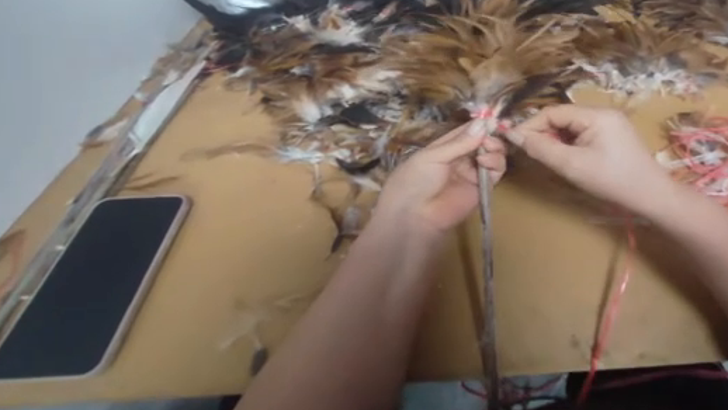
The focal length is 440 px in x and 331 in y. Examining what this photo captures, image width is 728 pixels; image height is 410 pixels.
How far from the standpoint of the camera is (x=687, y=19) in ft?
1.382

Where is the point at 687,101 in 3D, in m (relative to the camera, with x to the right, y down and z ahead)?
(0.346, -0.131, 0.403)

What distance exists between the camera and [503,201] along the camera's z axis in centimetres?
40.8

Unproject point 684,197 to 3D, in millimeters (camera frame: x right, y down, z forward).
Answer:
(195, 3, 251)

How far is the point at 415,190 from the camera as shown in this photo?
1.041ft

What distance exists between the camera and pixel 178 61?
59.3 centimetres

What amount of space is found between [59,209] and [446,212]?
1.199 feet

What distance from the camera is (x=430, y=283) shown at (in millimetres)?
335

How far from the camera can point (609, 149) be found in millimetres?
256

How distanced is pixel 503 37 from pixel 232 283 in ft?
1.118

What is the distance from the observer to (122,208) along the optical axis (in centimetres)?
51.5

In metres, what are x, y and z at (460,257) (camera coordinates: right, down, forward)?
(0.080, 0.057, 0.394)

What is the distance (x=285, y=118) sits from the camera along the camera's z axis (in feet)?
1.594

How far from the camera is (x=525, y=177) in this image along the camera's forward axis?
1.309 feet
